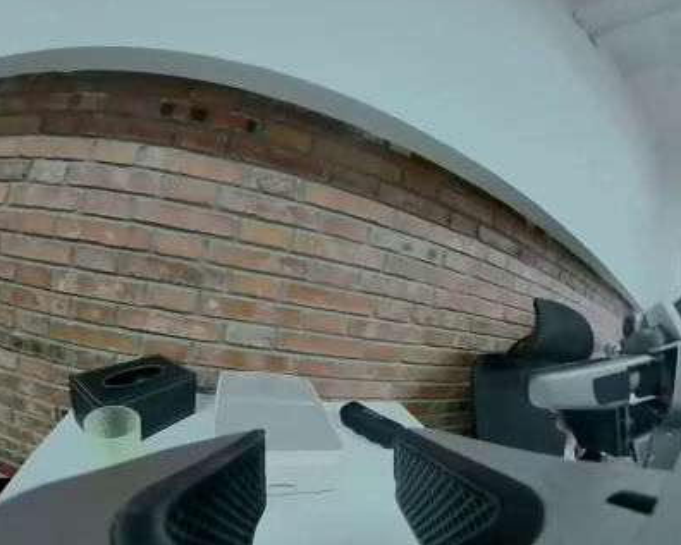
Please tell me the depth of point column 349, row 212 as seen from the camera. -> I'd estimate 0.609 m.
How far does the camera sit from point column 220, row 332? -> That's 0.524 m.
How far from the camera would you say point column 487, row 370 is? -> Looks like 0.582 m.
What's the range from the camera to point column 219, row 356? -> Point column 219, row 356 sits about 0.524 m away.
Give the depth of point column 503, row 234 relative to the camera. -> Its depth is about 0.800 m.
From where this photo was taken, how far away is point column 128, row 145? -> 0.430 m or so.
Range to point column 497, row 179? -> It's roughly 0.603 m from the lens.
